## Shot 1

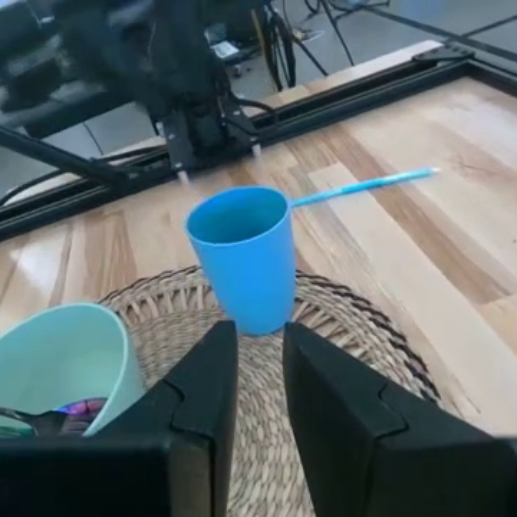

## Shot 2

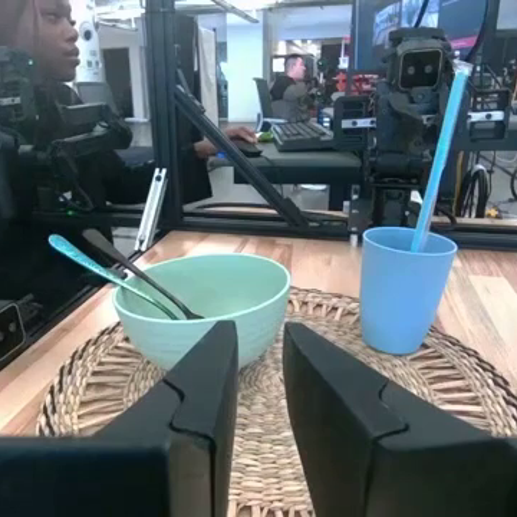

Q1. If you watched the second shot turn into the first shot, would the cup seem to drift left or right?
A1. Left.

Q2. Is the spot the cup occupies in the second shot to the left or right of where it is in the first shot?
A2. Right.

